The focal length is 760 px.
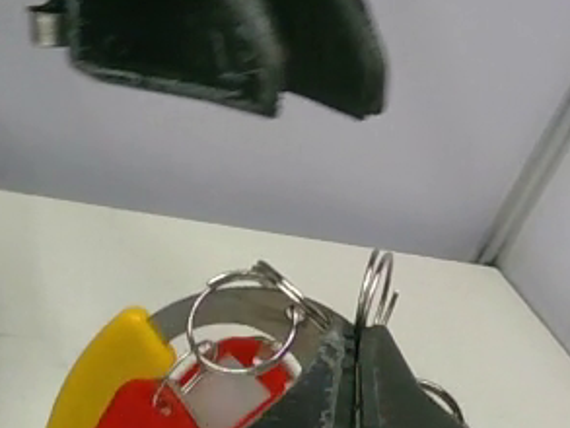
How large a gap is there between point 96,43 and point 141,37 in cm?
1.3

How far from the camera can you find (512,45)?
35.34 inches

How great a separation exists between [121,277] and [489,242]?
56.7cm

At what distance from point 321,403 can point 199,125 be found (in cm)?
75.2

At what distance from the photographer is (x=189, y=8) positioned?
0.187 metres

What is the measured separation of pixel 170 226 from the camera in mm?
799

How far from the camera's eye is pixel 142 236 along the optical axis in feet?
2.511

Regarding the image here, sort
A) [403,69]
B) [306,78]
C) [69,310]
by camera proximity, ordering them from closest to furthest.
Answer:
[306,78], [69,310], [403,69]

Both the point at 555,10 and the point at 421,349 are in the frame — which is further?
the point at 555,10

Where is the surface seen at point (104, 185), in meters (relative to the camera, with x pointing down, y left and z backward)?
(-0.029, 0.193, -0.844)

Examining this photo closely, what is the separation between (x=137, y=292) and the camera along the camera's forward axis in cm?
68.3

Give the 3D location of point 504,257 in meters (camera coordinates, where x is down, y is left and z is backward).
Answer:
(0.062, -0.311, -1.043)

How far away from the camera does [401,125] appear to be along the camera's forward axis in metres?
0.913

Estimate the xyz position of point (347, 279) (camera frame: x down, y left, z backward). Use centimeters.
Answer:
(7.3, -7.0, -84.0)

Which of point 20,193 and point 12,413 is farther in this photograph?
point 20,193

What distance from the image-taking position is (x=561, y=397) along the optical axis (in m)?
0.787

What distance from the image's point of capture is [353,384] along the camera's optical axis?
111 millimetres

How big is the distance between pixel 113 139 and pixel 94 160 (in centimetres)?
3.2

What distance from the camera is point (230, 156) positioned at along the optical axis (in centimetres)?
87.0

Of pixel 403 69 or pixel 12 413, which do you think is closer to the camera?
pixel 12 413

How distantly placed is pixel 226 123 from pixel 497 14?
1.103ft

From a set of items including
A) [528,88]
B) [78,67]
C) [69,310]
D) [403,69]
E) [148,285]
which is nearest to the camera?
[78,67]

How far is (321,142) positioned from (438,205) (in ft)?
0.676
